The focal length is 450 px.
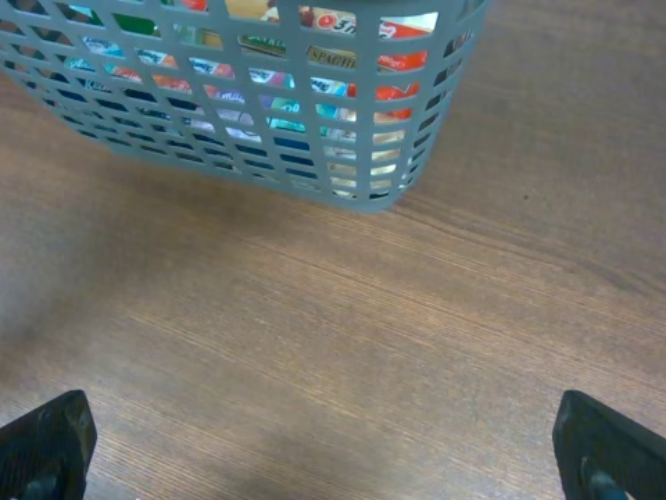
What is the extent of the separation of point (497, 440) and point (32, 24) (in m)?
0.422

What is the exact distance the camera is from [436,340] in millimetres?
375

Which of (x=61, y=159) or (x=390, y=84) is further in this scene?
(x=61, y=159)

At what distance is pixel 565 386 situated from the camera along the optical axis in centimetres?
35.6

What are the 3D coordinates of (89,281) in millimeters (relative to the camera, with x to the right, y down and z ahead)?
(-227, 29, 414)

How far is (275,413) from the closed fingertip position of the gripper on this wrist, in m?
0.286

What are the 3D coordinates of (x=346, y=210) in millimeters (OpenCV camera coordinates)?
(12, -37, 427)

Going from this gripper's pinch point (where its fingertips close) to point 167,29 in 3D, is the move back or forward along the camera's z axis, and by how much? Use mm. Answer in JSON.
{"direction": "forward", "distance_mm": 136}

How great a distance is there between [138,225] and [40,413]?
0.385 metres

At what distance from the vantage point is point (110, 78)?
0.982 feet

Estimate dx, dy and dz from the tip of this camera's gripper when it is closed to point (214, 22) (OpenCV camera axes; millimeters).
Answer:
(-56, -145, 122)

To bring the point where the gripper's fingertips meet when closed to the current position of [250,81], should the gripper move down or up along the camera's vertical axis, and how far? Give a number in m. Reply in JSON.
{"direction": "up", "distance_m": 0.131}

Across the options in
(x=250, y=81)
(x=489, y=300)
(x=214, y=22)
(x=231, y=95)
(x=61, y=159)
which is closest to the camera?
(x=214, y=22)

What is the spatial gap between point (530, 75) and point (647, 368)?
1.000 feet

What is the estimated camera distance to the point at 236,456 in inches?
13.78

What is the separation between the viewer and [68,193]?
45.3 centimetres

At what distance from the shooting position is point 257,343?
1.256 feet

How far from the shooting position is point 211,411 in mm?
364

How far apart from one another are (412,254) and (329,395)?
0.464 feet

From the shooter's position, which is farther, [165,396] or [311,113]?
[165,396]

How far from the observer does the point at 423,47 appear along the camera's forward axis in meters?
0.207

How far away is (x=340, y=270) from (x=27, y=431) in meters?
0.336

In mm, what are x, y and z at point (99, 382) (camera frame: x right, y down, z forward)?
(-199, 113, 378)

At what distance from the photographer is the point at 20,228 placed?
1.444 ft

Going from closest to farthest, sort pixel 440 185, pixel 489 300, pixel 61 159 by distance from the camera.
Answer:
pixel 489 300, pixel 440 185, pixel 61 159

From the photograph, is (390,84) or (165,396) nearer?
(390,84)

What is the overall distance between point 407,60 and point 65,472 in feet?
0.702
